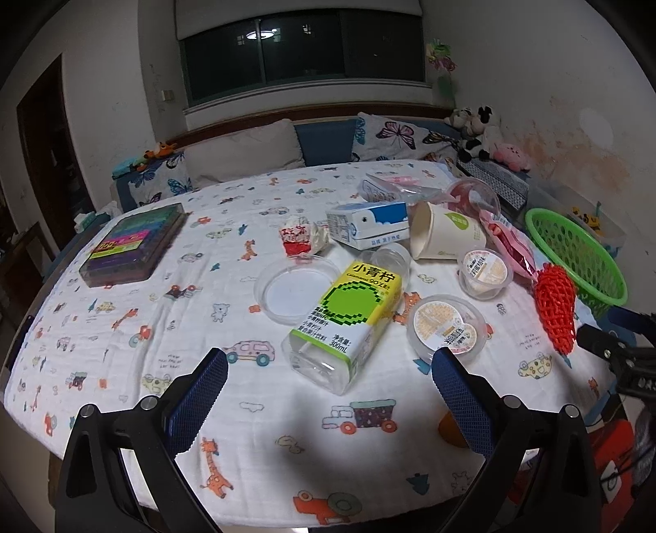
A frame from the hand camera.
Q1. quick check: the surface at <241, 473> or the surface at <120, 272> closer to cam?
A1. The surface at <241, 473>.

Q2. Is the surface at <478, 263> or is the surface at <178, 374> the farther one from the camera?
A2. The surface at <478, 263>.

Q3. Checking: how far is the surface at <203, 227> from my camera right now (cm)? Spell it out.
A3. Forty-three centimetres.

Q4. Depth of the surface at <420, 250> from the viewer (cm)? Spell it out.
A4. Twenty-nine centimetres.

Q5. I want to know how far the surface at <434, 306> is from the camera. Report lengths in cm. Spell it out.
A5. Twenty centimetres.

Q6. how far the surface at <434, 306> from the surface at <178, 374>
Report lengths in cm. Spell it out.
A6. Twenty-five centimetres.

Q7. Tell me the distance between the surface at <120, 272> and the surface at <420, 250>. Report lengths in cm. Spell it out.
A7. Forty-six centimetres.

Q8. Can you estimate how far the surface at <478, 263> is from the surface at <241, 473> (cm)? Spell it out.
A8. Thirty-one centimetres.

